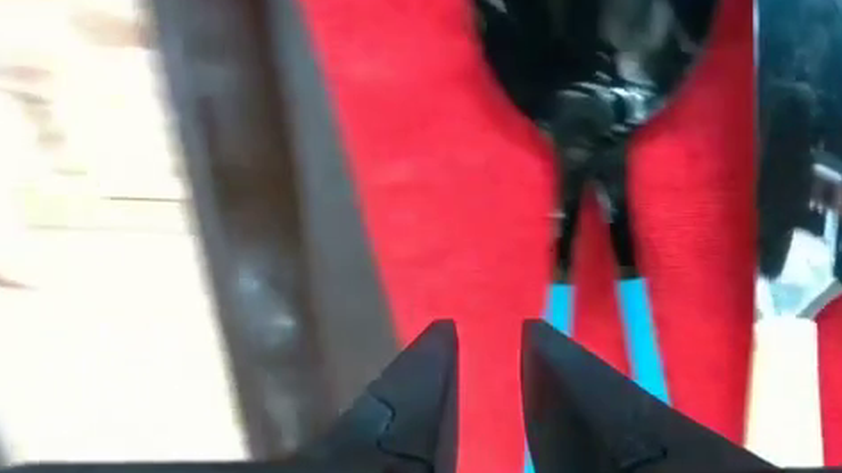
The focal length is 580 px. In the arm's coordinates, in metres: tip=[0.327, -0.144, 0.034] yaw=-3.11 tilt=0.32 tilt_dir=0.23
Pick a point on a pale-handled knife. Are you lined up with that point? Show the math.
Pale-handled knife: pixel (796, 193)
Where the gripper would land: (522, 290)
Offset right in the image ≈ 0.049 m
Offset up in the image ≈ 0.030 m
Image right, in the arm's axes = (cos(yaw), sin(yaw)) = (cos(-3.11), sin(-3.11)) = (-1.000, -0.032)
Image up, in the arm's axes = (-sin(yaw), cos(yaw)) = (0.032, -1.000)
Move = offset right · image right + offset up · image up = 0.049 · (-1.000, -0.032) + 0.030 · (0.032, -1.000) = (-0.048, -0.032) m
New position = tip + move = (0.327, -0.144) + (-0.048, -0.032) = (0.279, -0.176) m
Distance to move = √((-0.048)² + (-0.032)²) = 0.058 m
Lined up (within 0.02 m)? 0.058 ≥ 0.02, so no
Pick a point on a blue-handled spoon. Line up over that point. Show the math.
Blue-handled spoon: pixel (591, 31)
Where the gripper would land: (522, 290)
Offset right in the image ≈ 0.011 m
Offset up in the image ≈ 0.057 m
Image right, in the arm's axes = (cos(yaw), sin(yaw)) = (cos(-3.11), sin(-3.11)) = (-1.000, -0.032)
Image up, in the arm's axes = (-sin(yaw), cos(yaw)) = (0.032, -1.000)
Move = offset right · image right + offset up · image up = 0.011 · (-1.000, -0.032) + 0.057 · (0.032, -1.000) = (-0.009, -0.057) m
New position = tip + move = (0.327, -0.144) + (-0.009, -0.057) = (0.318, -0.201) m
Distance to move = √((-0.009)² + (-0.057)²) = 0.058 m
Lined up before moving (within 0.02 m)? 0.058 ≥ 0.02, so no
